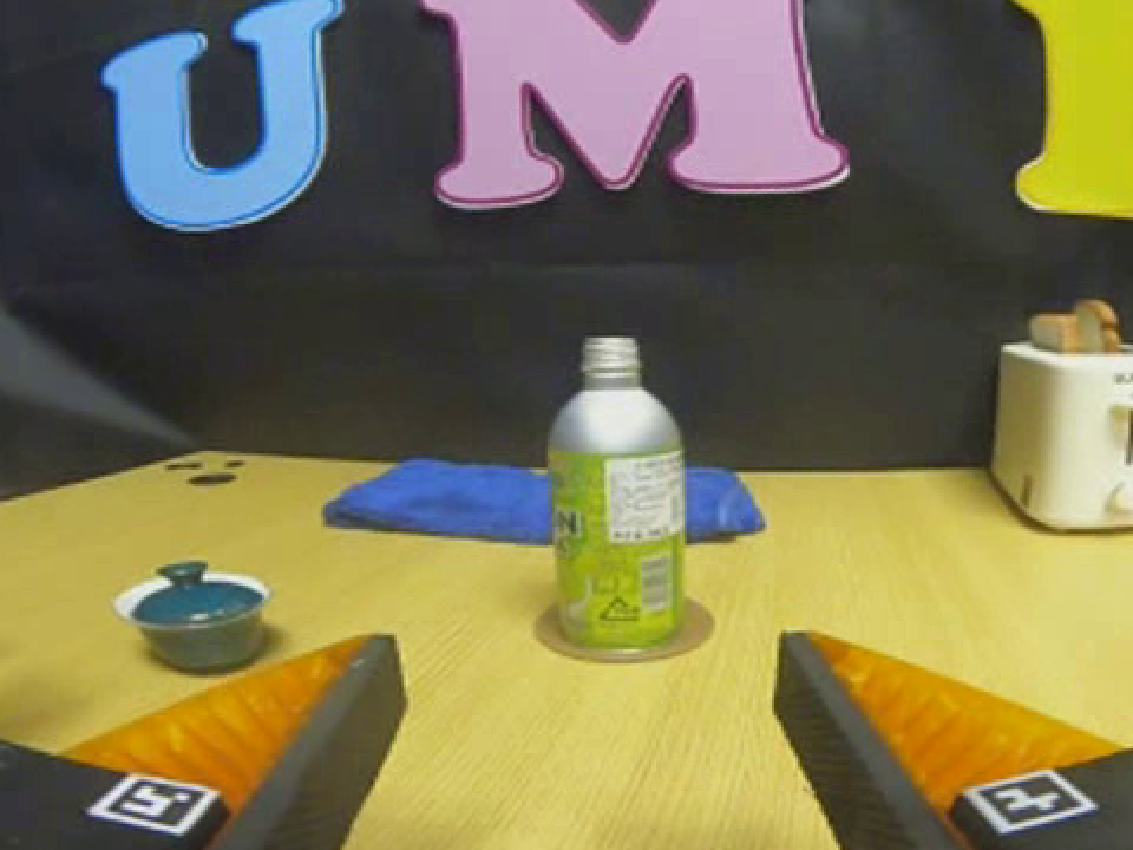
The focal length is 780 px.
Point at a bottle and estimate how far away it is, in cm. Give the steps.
Position in the image: (619, 501)
Edges: (551, 495), (686, 491)
Size in pixels = sqrt((686 - 551)^2 + (495 - 491)^2) = 135 px
Physical size: about 6.1 cm
Distance from the camera = focal length * physical size / size in pixels = 780 * 6.1 / 135 = 35.2 cm
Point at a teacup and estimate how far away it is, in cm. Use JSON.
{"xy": [194, 615], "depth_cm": 32.7}
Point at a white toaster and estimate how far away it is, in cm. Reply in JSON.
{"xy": [1094, 428], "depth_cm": 43.3}
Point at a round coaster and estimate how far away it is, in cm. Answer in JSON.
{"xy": [624, 655], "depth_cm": 35.7}
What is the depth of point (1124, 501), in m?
0.432
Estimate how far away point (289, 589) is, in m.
0.461
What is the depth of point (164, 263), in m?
0.773
